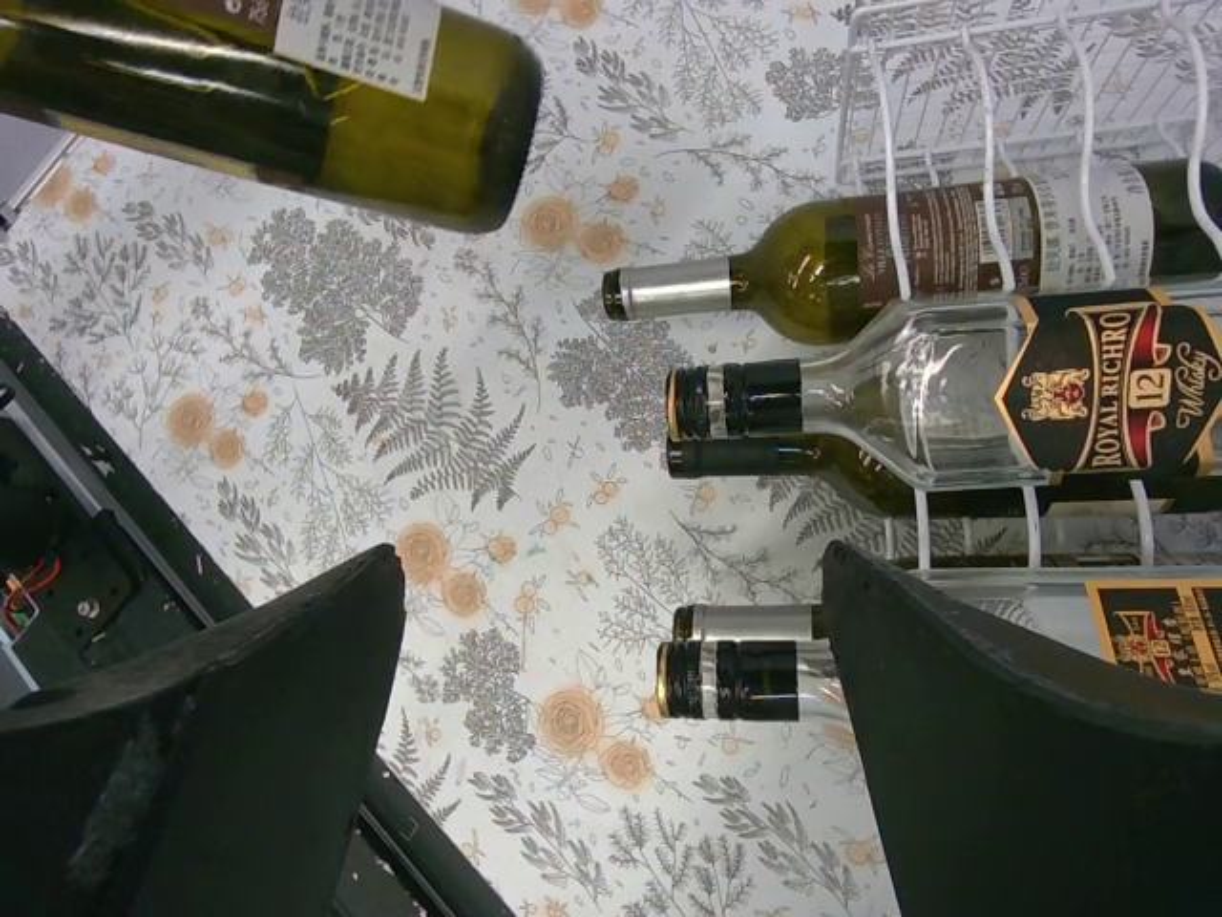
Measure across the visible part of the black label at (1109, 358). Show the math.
True size ~ 5.8 cm
Endpoints: (1109, 291), (1109, 470)
Apparent size = 470 - 291 = 179 px
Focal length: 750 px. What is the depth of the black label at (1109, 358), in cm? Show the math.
Distance from the camera = focal length * true size / apparent size = 750 * 5.8 / 179 = 24.3 cm
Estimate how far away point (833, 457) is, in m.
0.361
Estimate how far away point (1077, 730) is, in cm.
6.6
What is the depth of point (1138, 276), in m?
0.330
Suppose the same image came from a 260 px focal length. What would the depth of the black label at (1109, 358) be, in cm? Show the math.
Distance from the camera = focal length * true size / apparent size = 260 * 5.8 / 179 = 8.4 cm
